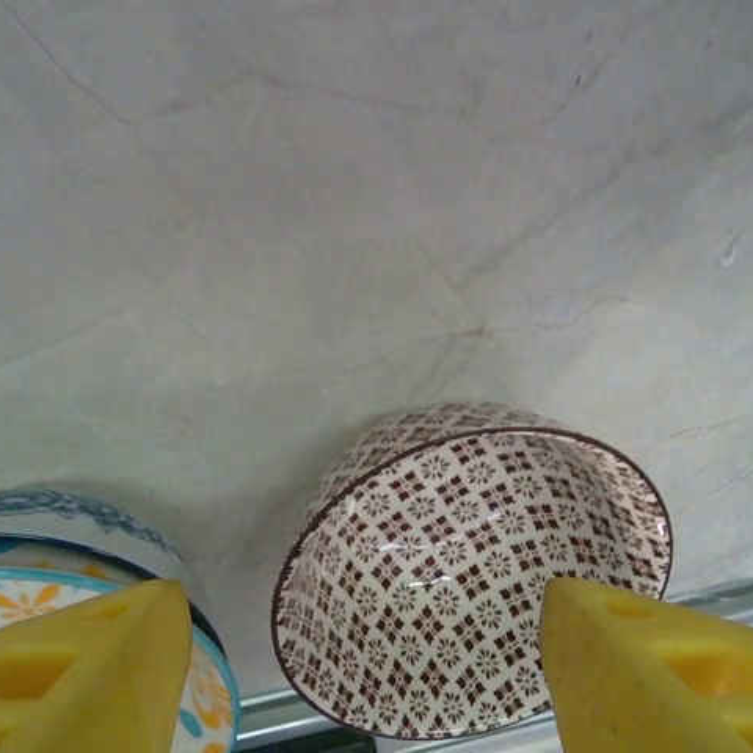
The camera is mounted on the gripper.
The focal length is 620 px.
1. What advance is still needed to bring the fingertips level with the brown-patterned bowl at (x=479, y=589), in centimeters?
Roughly 10.1cm.
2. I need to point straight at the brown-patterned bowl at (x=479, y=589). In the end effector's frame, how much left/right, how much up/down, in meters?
The sideways and vertical offset from the gripper's axis to the brown-patterned bowl at (x=479, y=589) is 0.043m to the right and 0.096m down.
